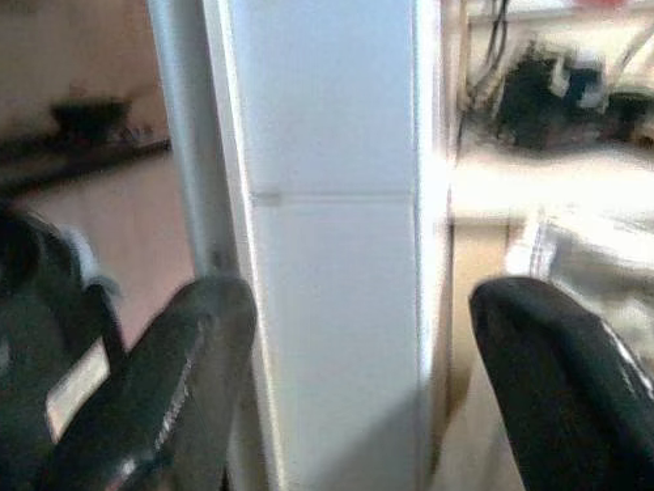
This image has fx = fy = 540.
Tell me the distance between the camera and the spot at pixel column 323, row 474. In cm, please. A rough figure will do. 47 cm
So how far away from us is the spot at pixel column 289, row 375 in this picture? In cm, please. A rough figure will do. 44 cm
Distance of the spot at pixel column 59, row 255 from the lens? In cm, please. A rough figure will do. 32 cm
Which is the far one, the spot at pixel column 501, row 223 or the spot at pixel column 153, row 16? the spot at pixel column 501, row 223
